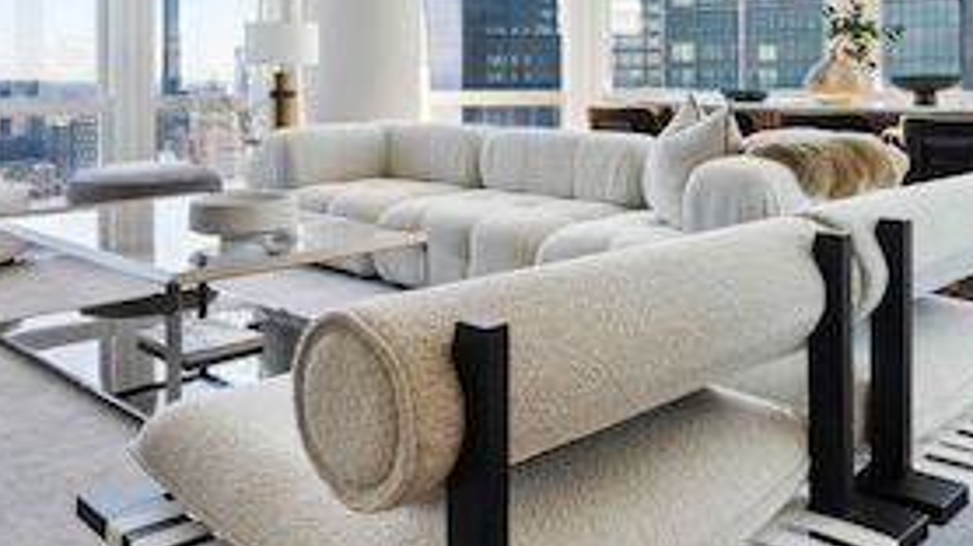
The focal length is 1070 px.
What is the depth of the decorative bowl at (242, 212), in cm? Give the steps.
Endpoints: (188, 214), (296, 214)
Actual size ≈ 34.2 cm
Apparent size = 296 - 188 = 108 px
Depth = focal length × actual size / apparent size = 1070 × 34.2 / 108 = 338.8 cm
